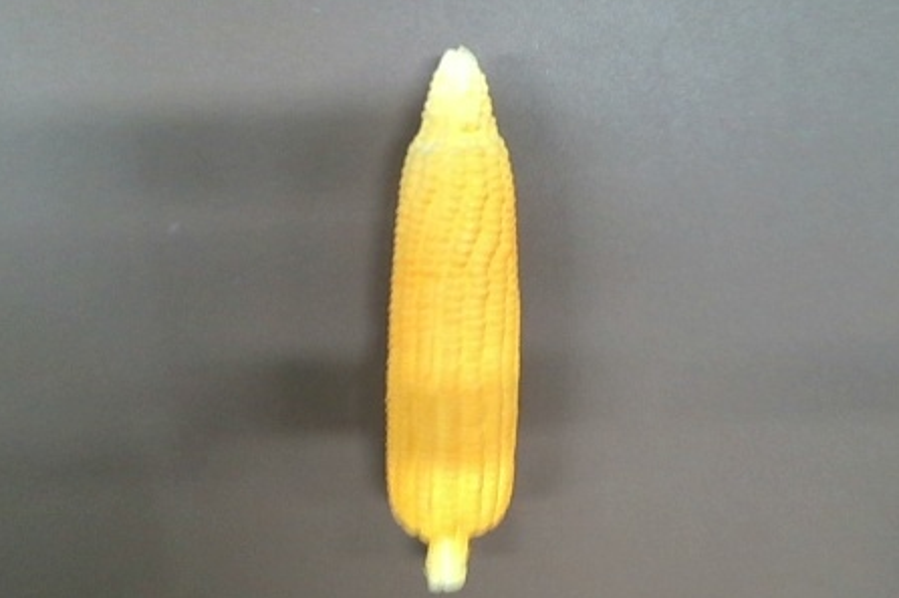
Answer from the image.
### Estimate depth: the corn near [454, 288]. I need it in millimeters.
Around 266 mm

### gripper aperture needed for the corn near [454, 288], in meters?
Around 0.046 m

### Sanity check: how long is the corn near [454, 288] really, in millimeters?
Around 203 mm

